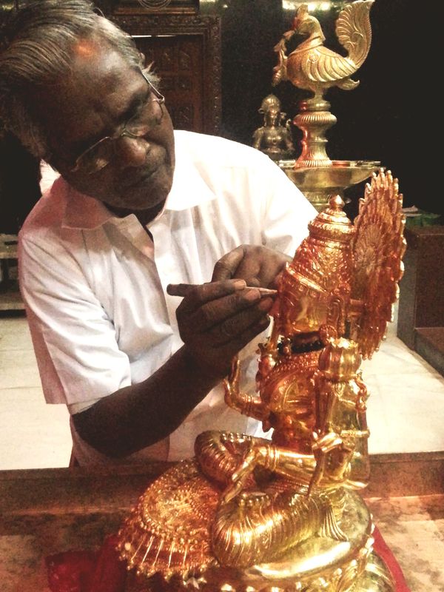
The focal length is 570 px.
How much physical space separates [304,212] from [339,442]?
2.17ft

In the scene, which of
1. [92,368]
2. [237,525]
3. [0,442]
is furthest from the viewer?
[0,442]

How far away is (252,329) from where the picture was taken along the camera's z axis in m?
0.89

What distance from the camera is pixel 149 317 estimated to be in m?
1.22

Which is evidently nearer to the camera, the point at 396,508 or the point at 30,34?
the point at 30,34

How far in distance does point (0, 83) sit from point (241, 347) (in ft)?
1.84

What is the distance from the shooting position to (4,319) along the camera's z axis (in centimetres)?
461

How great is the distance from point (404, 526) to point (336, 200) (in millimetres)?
670

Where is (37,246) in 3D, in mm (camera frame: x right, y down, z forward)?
(-368, -99, 1145)

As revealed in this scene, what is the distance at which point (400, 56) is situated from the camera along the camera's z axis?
181 inches

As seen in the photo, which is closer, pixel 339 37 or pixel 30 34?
pixel 30 34

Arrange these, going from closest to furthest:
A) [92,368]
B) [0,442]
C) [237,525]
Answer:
[237,525], [92,368], [0,442]

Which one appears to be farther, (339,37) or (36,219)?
(339,37)

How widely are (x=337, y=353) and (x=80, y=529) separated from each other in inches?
26.2

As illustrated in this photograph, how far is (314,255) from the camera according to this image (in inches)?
34.0

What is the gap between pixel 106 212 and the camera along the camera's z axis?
1132 mm

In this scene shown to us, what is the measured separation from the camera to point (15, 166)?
4.67 m

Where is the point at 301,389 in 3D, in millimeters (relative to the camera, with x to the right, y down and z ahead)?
(124, 146, 896)

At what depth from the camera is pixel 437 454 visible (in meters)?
1.21

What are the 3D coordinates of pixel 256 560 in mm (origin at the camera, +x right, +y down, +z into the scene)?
(48, 369, 802)

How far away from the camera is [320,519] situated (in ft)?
2.83

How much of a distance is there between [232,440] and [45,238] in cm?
54

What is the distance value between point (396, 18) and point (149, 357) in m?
4.25
